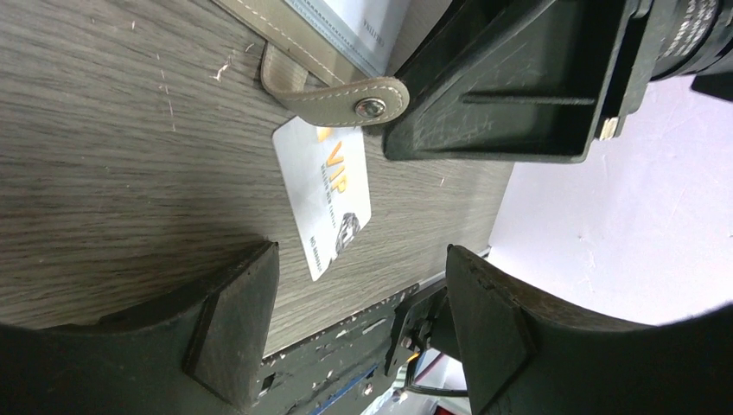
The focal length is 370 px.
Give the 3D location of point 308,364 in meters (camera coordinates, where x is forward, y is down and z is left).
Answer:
(0.211, 0.087, 0.033)

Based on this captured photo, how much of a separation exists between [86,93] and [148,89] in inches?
0.54

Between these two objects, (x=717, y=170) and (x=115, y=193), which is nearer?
(x=115, y=193)

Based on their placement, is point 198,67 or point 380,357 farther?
point 380,357

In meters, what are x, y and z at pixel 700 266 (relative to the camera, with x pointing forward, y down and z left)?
(0.528, 0.081, -0.478)

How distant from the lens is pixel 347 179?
0.185m

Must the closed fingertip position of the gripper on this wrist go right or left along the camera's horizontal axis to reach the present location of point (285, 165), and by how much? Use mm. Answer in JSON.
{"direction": "left", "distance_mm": 28}

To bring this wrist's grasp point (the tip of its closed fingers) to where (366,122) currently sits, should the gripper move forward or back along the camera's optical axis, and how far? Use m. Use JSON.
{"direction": "back", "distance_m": 0.025}

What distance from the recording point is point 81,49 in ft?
0.255

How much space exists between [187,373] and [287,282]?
9.3cm

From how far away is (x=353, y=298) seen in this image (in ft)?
0.777

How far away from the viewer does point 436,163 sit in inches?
11.44

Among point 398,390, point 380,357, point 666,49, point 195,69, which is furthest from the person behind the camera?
point 398,390

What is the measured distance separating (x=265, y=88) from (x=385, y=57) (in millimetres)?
64

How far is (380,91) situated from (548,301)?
7.2 centimetres

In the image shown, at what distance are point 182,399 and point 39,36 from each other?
7.6 centimetres

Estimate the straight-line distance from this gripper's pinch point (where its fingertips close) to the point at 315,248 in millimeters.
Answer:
37

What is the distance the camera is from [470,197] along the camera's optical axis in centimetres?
42.1

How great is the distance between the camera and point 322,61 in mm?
133

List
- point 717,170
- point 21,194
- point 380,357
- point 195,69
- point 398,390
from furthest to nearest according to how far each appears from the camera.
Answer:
1. point 717,170
2. point 398,390
3. point 380,357
4. point 195,69
5. point 21,194

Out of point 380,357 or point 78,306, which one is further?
point 380,357

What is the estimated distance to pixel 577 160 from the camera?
14.7cm

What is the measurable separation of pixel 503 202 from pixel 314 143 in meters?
0.563

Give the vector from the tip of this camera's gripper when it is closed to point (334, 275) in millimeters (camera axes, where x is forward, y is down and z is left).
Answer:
(56, 18, 15)

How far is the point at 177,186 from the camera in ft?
0.351

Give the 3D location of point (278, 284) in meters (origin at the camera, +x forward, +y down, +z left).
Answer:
(0.164, 0.033, 0.038)

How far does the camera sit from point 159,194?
103 millimetres
